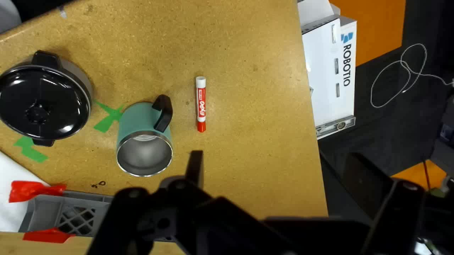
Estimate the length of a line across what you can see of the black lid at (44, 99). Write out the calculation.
Real size: about 12.1 cm
Opposite edges: (21, 62), (68, 136)
Size in the image = sqrt((68 - 21)^2 + (136 - 62)^2) = 88 px
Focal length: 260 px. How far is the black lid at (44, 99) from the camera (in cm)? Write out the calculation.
Depth = focal length * real size / size in the image = 260 * 12.1 / 88 = 35.8 cm
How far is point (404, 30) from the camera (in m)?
1.43
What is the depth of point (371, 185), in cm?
13.2
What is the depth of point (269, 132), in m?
0.62
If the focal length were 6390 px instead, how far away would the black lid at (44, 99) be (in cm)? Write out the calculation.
Depth = focal length * real size / size in the image = 6390 * 12.1 / 88 = 878.6 cm
